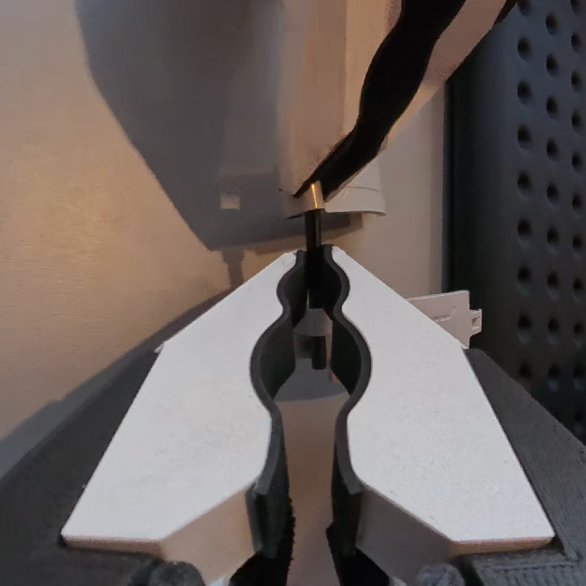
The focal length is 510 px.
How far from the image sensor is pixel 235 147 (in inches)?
7.08

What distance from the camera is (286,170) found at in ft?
0.448

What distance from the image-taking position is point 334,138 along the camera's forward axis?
126mm

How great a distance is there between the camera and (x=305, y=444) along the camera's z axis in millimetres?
186

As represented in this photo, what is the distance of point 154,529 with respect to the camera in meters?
0.066

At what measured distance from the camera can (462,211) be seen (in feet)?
0.729

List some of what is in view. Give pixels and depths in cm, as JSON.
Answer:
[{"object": "small tan sleeve", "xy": [315, 200], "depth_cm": 14.2}]

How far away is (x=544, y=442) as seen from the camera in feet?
0.245
